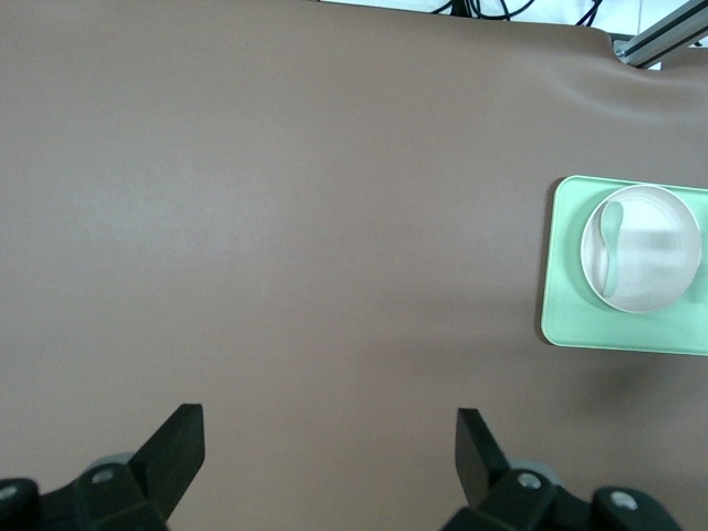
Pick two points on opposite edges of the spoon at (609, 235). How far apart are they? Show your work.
Actual span ≈ 14.5 cm
Edges: (604, 295), (613, 202)
Span in the image = √((613 - 604)² + (295 - 202)²) = 93 px
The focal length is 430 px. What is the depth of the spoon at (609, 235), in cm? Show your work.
Distance from the camera = focal length × actual span / span in the image = 430 × 14.5 / 93 = 67.0 cm
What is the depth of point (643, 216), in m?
0.661
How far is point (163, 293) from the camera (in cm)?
62.1
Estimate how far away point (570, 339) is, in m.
0.671
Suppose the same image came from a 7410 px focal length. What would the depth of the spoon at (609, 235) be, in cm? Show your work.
Distance from the camera = focal length × actual span / span in the image = 7410 × 14.5 / 93 = 1155.3 cm
